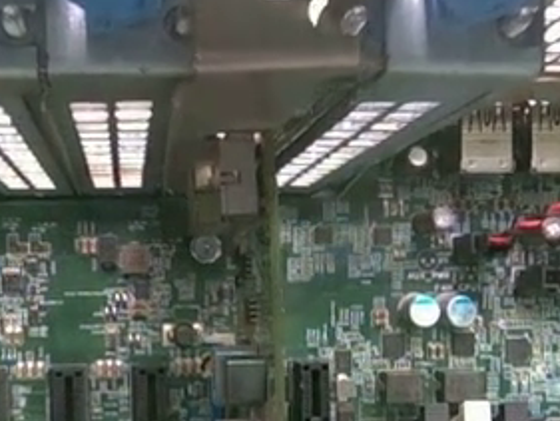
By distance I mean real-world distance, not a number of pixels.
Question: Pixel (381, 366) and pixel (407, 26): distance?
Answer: 0.124 m

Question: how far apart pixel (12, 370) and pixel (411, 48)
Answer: 0.135 m

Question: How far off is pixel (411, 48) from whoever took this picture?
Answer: 0.102 m

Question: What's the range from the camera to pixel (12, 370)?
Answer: 0.190 m

